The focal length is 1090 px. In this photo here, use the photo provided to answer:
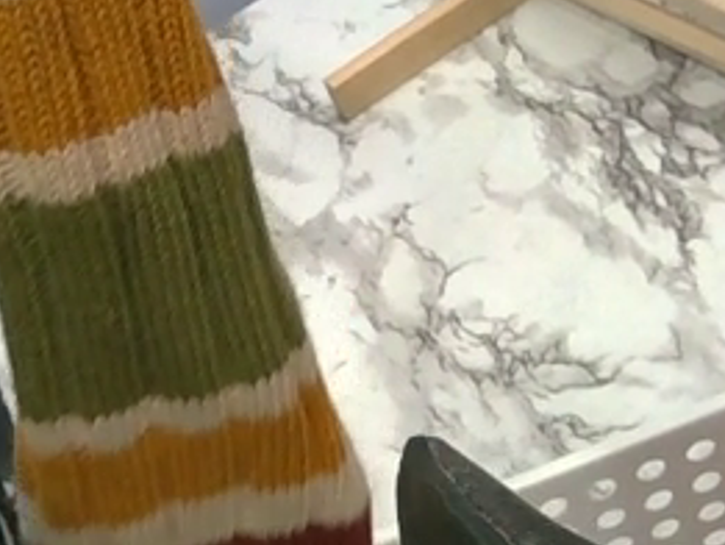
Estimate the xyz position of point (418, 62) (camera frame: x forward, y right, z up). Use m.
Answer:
(0.605, 0.028, 0.113)

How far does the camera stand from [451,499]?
11.8 cm

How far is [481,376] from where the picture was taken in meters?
0.46

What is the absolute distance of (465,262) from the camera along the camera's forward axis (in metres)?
0.50

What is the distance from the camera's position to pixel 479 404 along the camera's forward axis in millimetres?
448

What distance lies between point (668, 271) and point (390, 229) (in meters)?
0.13

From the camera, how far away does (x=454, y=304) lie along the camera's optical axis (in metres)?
0.49

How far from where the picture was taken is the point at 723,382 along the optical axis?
16.62 inches

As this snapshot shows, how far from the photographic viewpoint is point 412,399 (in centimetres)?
45.9

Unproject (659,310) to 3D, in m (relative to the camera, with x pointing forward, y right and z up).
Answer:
(0.453, 0.117, -0.015)

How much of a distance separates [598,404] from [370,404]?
9.3 cm

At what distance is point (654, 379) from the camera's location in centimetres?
43.2

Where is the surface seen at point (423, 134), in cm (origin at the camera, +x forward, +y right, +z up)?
(57.3, 3.0, 7.0)

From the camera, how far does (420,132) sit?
22.65 inches
